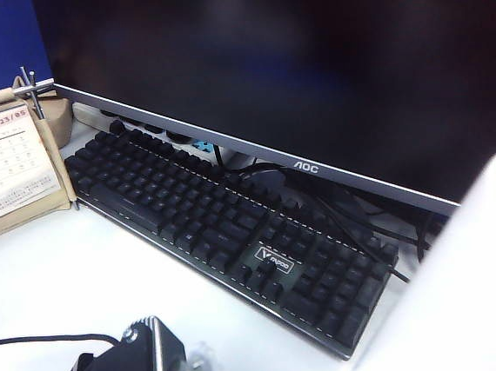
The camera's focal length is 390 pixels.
Length of the black keyboard (longest side)?
A) 43 cm
B) 22 cm
C) 11 cm
A

Nearer to camera: the monitor, or the black keyboard?
A) the black keyboard
B) the monitor
B

Estimate, in the real 3D scene, the distance from the black keyboard at (x=216, y=219) to the monitor at (x=369, y=96).
A) 22 cm
B) 37 cm
A

